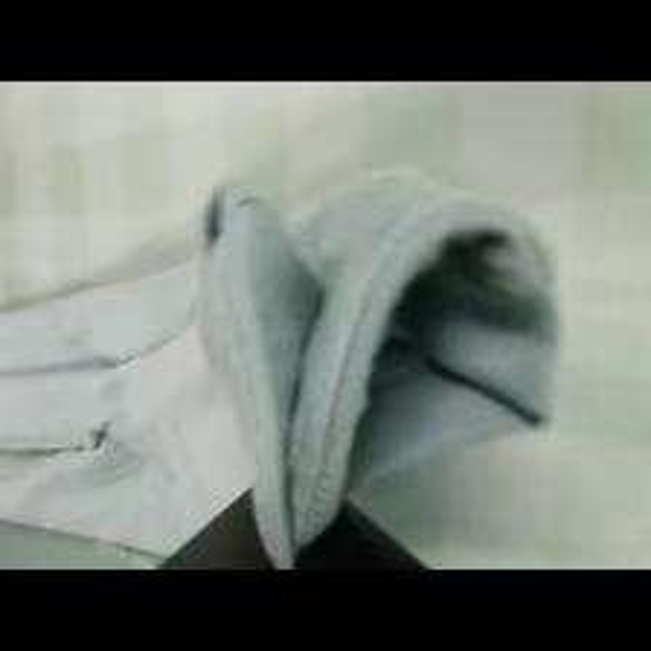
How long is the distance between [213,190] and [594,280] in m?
0.16

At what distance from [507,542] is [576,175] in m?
0.12

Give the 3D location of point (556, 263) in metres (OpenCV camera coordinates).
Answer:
(0.082, -0.030, 0.199)

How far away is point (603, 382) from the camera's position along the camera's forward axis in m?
0.20

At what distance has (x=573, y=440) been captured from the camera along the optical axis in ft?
0.69

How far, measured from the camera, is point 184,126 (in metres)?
0.29

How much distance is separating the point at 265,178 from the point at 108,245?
0.400 ft

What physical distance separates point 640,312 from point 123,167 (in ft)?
0.81

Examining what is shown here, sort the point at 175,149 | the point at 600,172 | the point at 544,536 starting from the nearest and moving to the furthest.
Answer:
the point at 600,172, the point at 544,536, the point at 175,149

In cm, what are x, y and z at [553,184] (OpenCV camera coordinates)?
(7.8, -5.1, 19.3)

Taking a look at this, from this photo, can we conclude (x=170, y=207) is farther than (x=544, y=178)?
Yes

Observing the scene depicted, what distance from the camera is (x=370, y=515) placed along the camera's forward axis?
0.897ft

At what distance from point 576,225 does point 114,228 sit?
23.5cm

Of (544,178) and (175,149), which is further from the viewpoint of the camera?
(175,149)

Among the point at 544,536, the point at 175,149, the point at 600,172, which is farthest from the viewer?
the point at 175,149

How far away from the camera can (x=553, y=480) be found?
217 mm

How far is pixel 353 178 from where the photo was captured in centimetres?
24.0

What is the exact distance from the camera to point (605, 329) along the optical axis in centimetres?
19.4

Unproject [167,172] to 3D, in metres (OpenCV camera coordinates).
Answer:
(-0.054, -0.089, 0.311)

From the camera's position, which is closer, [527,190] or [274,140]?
[527,190]

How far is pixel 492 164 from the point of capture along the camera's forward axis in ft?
0.67

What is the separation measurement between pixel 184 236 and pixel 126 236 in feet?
0.15

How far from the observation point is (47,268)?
0.41 metres
